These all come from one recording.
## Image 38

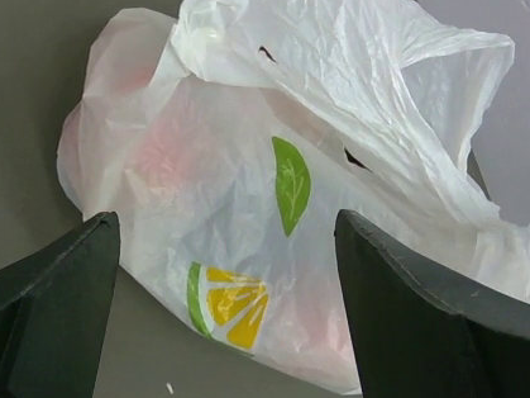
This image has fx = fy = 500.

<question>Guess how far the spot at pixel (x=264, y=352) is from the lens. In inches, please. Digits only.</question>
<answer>12</answer>
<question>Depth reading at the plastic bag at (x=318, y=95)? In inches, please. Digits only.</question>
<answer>10</answer>
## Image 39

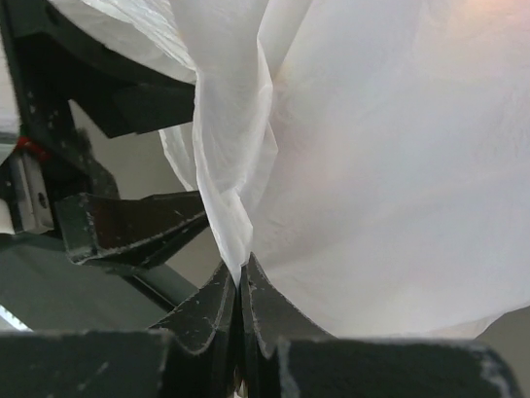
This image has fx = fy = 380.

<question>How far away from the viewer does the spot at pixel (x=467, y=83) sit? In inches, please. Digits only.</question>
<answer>12</answer>
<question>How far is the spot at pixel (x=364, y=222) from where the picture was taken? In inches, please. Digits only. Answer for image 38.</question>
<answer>5</answer>
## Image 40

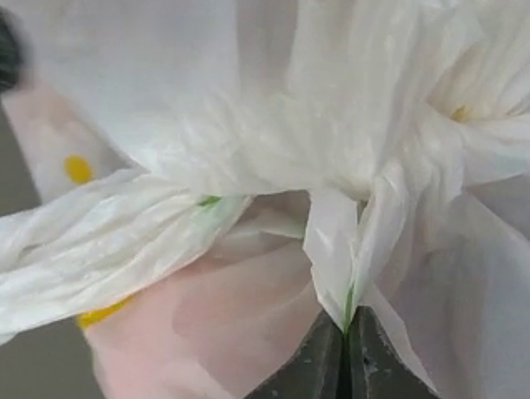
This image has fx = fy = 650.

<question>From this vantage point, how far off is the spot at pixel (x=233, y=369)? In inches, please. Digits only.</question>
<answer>6</answer>
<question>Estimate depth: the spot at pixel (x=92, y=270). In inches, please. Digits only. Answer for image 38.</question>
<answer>5</answer>
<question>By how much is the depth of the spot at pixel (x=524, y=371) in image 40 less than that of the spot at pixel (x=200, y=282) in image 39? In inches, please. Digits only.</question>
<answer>9</answer>
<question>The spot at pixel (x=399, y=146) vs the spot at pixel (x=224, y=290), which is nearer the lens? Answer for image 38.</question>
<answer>spot at pixel (x=399, y=146)</answer>
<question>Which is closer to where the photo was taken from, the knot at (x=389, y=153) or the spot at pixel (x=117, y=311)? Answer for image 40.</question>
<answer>knot at (x=389, y=153)</answer>
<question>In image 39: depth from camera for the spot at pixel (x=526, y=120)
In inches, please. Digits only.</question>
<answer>12</answer>
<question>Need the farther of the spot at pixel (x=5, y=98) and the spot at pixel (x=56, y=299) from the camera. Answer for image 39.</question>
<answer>spot at pixel (x=56, y=299)</answer>
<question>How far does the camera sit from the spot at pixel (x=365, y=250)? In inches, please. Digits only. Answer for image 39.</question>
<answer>12</answer>
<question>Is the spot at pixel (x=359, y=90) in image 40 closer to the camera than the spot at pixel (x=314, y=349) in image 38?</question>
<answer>yep</answer>
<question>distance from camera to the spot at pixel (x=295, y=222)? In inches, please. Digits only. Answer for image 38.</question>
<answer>12</answer>
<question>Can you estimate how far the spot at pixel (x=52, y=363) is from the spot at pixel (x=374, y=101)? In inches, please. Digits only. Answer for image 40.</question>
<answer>10</answer>
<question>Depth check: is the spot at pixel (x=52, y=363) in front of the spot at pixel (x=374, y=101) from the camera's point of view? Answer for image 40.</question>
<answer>nope</answer>
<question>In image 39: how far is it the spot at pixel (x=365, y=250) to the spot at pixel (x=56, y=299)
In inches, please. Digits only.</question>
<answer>13</answer>
